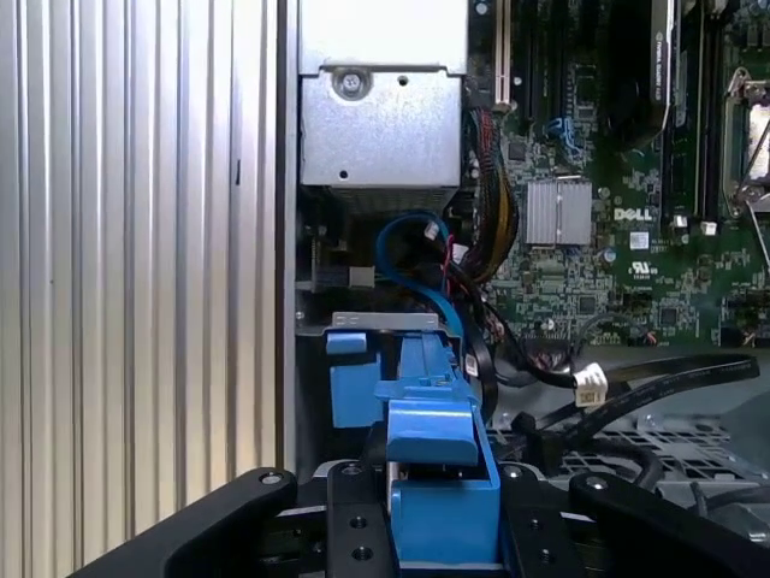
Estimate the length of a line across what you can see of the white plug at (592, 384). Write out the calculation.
True span ≈ 1.3 cm
Endpoints: (575, 386), (607, 384)
Span in the image = sqrt((607 - 575)^2 + (386 - 384)^2) = 32 px
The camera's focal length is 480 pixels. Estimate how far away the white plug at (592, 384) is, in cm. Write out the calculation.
Distance from the camera = focal length * true span / span in the image = 480 * 1.3 / 32 = 19.5 cm
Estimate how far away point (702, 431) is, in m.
0.336
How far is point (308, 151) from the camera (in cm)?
18.5
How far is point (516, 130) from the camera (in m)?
0.325
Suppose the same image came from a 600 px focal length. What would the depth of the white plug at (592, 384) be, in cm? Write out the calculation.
Distance from the camera = focal length * true span / span in the image = 600 * 1.3 / 32 = 24.4 cm
